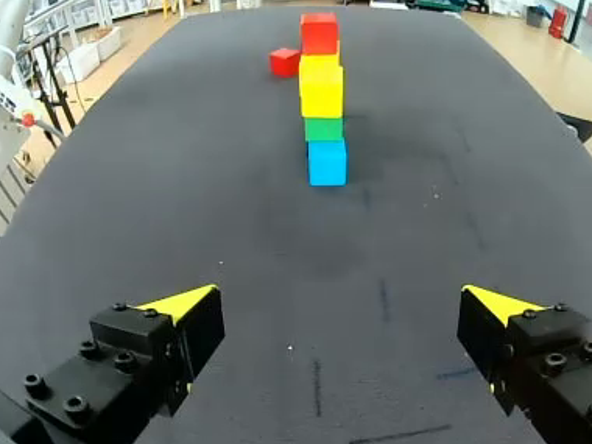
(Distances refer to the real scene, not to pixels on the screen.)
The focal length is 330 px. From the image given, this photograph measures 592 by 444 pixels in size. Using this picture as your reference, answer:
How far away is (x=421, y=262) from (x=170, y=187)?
0.221 m

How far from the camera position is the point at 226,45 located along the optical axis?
50.4 centimetres

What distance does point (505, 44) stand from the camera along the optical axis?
7.860ft

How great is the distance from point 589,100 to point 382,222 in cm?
286.2

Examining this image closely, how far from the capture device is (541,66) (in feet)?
6.885

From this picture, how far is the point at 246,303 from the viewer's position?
21.2cm

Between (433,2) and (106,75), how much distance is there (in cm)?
363.9

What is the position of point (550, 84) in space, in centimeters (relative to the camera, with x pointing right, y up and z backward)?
(200.8, 105.2, -187.2)

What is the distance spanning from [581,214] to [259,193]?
0.300m

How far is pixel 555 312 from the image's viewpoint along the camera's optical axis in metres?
0.065

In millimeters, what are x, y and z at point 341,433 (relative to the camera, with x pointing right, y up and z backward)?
(19, -118, -154)

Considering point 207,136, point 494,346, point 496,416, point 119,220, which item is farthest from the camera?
point 207,136

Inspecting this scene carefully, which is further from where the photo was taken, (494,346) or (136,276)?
(136,276)

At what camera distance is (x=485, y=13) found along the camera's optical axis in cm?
311.6

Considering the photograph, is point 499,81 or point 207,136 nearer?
point 207,136

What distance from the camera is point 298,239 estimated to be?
24.1 cm

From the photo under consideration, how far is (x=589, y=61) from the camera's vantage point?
2.283m

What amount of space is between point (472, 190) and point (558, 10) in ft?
15.200

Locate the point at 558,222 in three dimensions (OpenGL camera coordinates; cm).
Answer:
(22.7, -0.8, -22.3)

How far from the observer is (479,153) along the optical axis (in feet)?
0.941

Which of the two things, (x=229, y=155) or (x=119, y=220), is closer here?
(x=119, y=220)

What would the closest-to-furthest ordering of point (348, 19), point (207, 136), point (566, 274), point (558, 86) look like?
point (566, 274), point (207, 136), point (348, 19), point (558, 86)

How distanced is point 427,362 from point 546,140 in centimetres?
30.1
